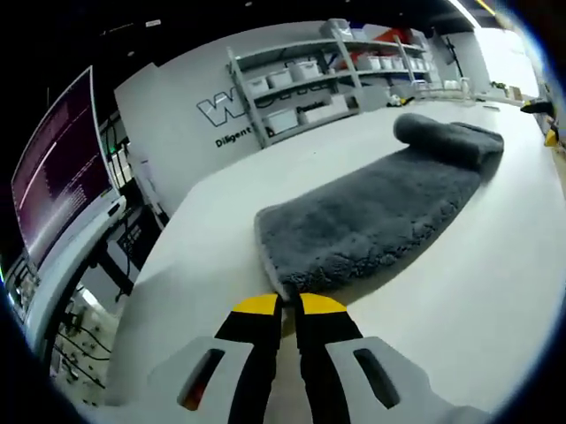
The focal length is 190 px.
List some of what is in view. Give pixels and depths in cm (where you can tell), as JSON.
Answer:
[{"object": "monitor", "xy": [57, 177]}, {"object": "grey plush towel", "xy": [371, 215], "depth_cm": 16.0}]

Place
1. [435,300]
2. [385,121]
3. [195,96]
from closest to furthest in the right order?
[435,300], [385,121], [195,96]

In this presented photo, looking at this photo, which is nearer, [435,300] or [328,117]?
[435,300]

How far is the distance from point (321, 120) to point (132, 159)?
8.243 ft

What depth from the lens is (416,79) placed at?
270.9 centimetres

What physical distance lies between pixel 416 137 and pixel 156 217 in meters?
2.611

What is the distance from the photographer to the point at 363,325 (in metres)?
0.095

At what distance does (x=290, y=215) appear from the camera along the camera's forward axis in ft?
0.675

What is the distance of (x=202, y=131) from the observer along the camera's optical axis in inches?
88.10

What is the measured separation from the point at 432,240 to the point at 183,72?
10.105 ft

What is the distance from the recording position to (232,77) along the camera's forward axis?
6.876ft

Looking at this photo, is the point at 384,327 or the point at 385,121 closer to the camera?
the point at 384,327

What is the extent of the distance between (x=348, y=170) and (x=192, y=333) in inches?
12.79

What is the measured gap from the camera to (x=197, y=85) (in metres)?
1.977

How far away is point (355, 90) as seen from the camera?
1.876 meters

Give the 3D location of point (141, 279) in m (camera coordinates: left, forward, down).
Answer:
(0.273, 0.256, 0.127)

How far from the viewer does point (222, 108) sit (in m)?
2.227

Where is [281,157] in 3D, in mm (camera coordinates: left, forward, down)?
(18, 627, -186)
